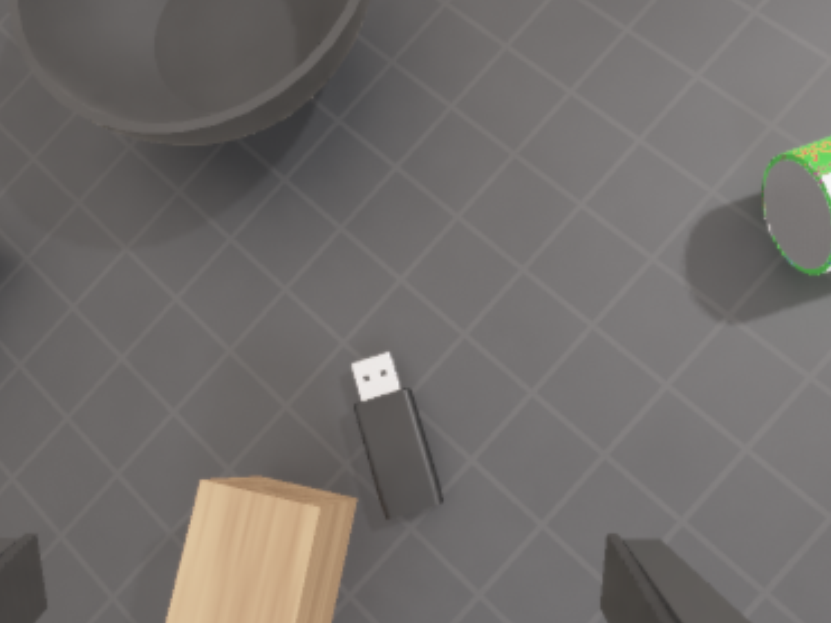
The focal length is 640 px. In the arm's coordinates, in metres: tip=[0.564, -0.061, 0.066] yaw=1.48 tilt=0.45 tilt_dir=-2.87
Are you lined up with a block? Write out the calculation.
Block: at (249, 615)
Where the gripper would land: (416, 515)
Offset right in the picture ≈ -0.034 m
Offset up in the picture ≈ -0.020 m
Picture right, in the arm's axes = (cos(yaw), sin(yaw)) = (cos(1.48), sin(1.48)) = (0.091, 0.996)
Picture up, in the arm's axes = (-sin(yaw), cos(yaw)) = (-0.996, 0.091)
Move = offset right * picture right + offset up * picture up = -0.034 * (0.091, 0.996) + (-0.020) * (-0.996, 0.091) = (0.017, -0.036) m
New position = tip + move = (0.564, -0.061) + (0.017, -0.036) = (0.581, -0.097) m
Distance to move = sqrt(0.017^2 + (-0.036)^2) = 0.040 m
Lined up (within 0.02 m)? 0.040 >= 0.02, so no
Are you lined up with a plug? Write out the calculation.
Plug: at (395, 440)
Where the gripper would land: (416, 515)
Offset right in the picture ≈ -0.005 m
Offset up in the picture ≈ 0.022 m
Picture right, in the arm's axes = (cos(yaw), sin(yaw)) = (cos(1.48), sin(1.48)) = (0.091, 0.996)
Picture up, in the arm's axes = (-sin(yaw), cos(yaw)) = (-0.996, 0.091)
Move = offset right * picture right + offset up * picture up = -0.005 * (0.091, 0.996) + 0.022 * (-0.996, 0.091) = (-0.022, -0.003) m
New position = tip + move = (0.564, -0.061) + (-0.022, -0.003) = (0.542, -0.064) m
Distance to move = sqrt((-0.022)^2 + (-0.003)^2) = 0.022 m
Lined up (within 0.02 m)? 0.022 >= 0.02, so no
